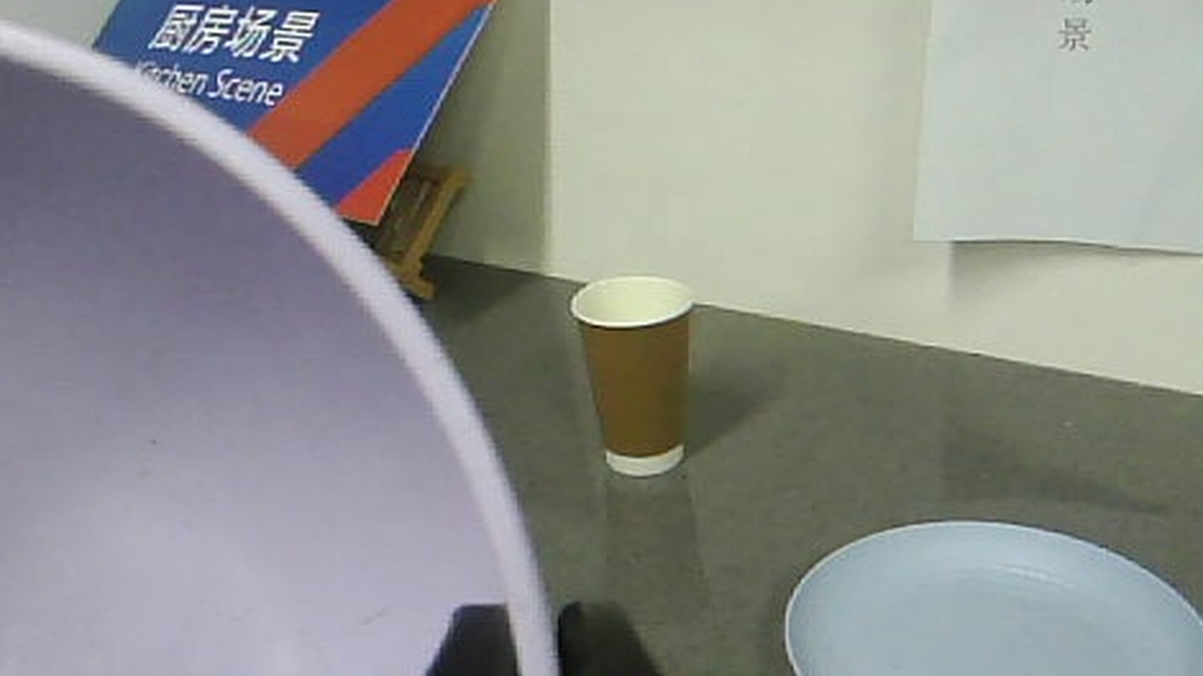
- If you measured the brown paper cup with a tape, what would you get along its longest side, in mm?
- 146 millimeters
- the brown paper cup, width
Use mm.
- 70 millimeters
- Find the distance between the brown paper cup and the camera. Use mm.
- 938 millimeters
